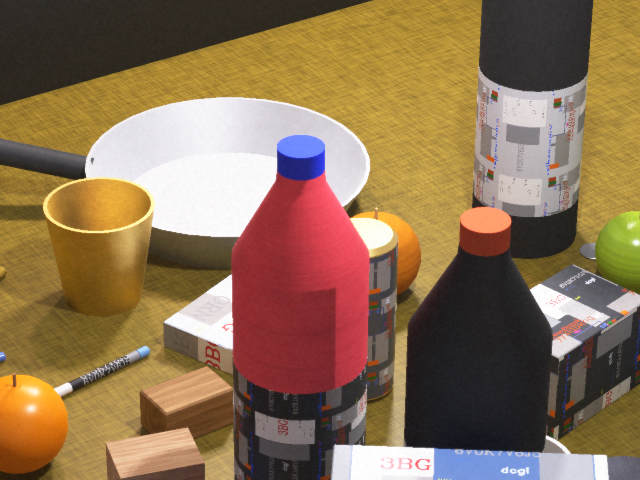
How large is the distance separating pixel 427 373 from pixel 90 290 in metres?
0.506

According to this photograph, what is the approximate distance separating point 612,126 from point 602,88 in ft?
0.246

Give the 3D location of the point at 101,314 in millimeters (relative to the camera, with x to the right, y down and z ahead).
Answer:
(-173, 59, 1860)

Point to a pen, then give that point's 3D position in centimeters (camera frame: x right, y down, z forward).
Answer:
[102,371], at (-16.5, 10.0, 178.4)

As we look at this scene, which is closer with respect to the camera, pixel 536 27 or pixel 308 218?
pixel 308 218

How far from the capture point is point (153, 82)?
86.93 inches

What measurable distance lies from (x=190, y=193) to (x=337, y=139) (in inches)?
5.37

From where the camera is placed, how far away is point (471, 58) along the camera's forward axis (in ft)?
7.402

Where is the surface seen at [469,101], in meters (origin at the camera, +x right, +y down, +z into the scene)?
(0.138, -0.128, 2.180)

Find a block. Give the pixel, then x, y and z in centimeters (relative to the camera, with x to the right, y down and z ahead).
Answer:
(188, 404), at (-9.5, 11.9, 170.4)

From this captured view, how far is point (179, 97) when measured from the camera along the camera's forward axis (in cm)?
218.2

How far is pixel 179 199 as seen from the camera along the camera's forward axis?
2013 mm

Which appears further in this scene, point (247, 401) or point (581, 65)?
point (581, 65)

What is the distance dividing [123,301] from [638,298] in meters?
0.407

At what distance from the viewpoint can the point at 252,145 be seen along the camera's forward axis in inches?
81.99

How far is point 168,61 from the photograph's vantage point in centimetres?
224.6

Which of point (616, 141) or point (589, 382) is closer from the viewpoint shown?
point (589, 382)

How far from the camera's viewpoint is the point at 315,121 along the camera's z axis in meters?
2.060

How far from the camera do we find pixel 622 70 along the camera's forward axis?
88.07 inches
